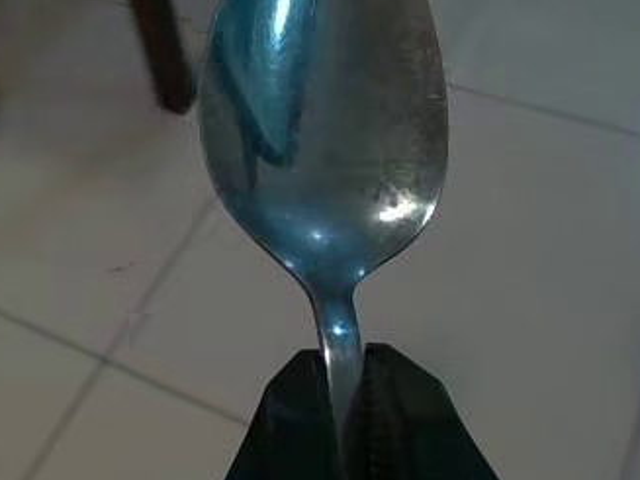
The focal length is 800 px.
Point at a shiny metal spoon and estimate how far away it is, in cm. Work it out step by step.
Position in the image: (321, 96)
Edge pixels: (212, 174), (447, 148)
Apparent size = √((447 - 212)² + (174 - 148)²) = 236 px
True size ≈ 3.9 cm
Distance from the camera = focal length · true size / apparent size = 800 · 3.9 / 236 = 13.2 cm
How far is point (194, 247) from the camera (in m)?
0.992
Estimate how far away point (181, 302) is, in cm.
95.4
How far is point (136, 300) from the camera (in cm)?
96.3
